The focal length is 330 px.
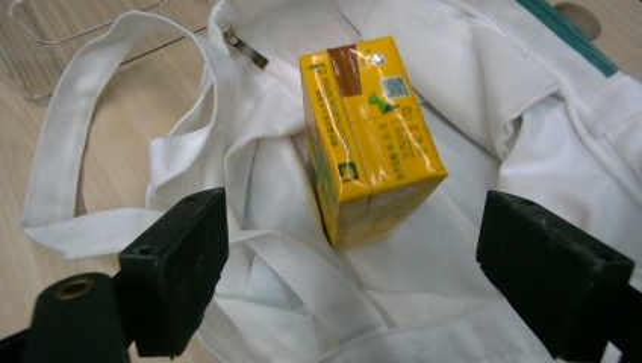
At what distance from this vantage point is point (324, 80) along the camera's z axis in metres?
0.13

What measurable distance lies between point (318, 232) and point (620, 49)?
313 mm

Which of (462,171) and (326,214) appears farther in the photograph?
(462,171)

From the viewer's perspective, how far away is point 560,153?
0.645 feet

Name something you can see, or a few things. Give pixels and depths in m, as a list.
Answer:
- yellow drink carton (368, 136): 0.118 m

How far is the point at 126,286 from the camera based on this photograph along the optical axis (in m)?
0.06

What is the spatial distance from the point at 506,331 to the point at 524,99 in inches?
5.12

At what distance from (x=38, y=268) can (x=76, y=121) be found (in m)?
0.10

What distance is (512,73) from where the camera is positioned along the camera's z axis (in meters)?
0.20

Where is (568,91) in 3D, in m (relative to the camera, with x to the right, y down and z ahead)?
(0.151, -0.055, 0.199)

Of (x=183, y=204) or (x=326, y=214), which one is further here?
(x=326, y=214)

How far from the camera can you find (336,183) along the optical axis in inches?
4.45

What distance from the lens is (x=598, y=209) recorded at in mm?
174

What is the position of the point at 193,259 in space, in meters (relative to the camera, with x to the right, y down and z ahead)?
(-0.029, 0.018, 0.074)

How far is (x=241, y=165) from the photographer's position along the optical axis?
206 mm

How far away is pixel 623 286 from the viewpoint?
0.06 metres

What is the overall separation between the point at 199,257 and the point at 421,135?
0.08 meters

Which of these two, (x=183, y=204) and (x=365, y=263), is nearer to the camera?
(x=183, y=204)
